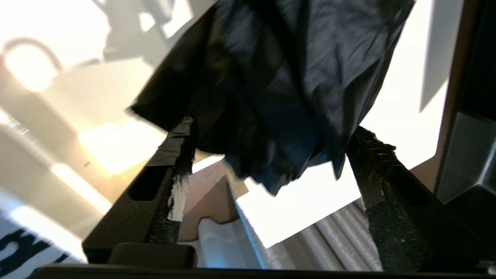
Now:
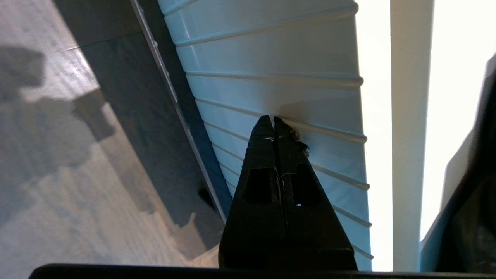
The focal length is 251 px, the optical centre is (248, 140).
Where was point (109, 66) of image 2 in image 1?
out of view
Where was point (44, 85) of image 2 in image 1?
out of view
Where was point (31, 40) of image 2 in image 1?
out of view
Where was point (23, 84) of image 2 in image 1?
out of view
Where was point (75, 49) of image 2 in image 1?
out of view
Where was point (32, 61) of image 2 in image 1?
out of view
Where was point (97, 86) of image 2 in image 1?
out of view
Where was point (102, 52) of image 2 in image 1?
out of view
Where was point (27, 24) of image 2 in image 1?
out of view
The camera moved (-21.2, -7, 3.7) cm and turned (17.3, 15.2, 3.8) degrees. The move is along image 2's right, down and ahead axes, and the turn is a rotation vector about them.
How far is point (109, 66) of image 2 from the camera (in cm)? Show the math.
Match in image 1: out of view, so can't triangulate
Estimated depth ≈ 39.3 cm
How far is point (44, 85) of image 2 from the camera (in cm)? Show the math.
Match in image 1: out of view, so can't triangulate
Estimated depth ≈ 35.5 cm
